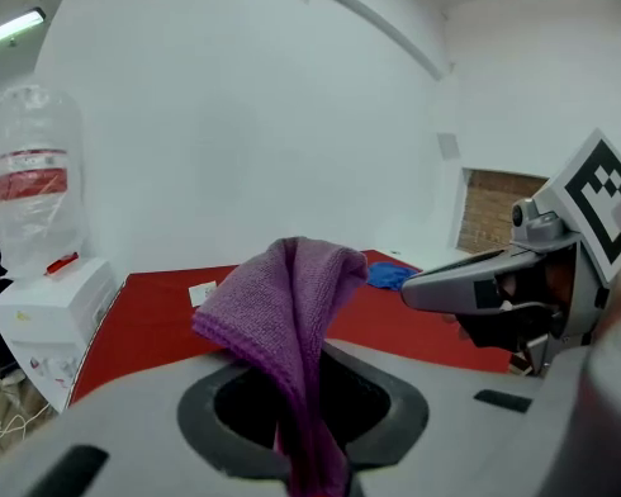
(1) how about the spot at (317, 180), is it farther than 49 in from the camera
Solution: No.
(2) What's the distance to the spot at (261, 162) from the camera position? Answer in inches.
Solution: 26.6
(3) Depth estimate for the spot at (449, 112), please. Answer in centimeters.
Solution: 116.3
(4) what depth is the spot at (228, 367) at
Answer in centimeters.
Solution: 6.4
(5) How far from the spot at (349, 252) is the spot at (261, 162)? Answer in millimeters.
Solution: 690
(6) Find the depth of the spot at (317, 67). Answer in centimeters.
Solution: 65.6
